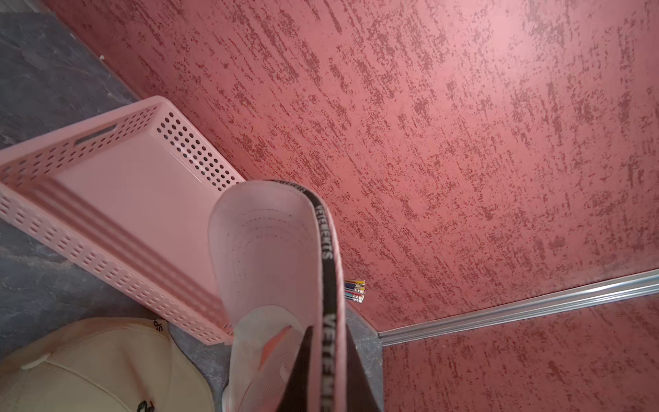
In this photo, of the spot at (377, 356) and the spot at (81, 48), the more distant one is the spot at (377, 356).
In camera coordinates, the pink basket at (118, 192) has a depth of 14.4 in.
Seen from the camera, the spot at (293, 22) lies at a depth of 14.6 in.
The spot at (81, 48) lies at a distance from the pink basket at (118, 192) of about 10.4 in.
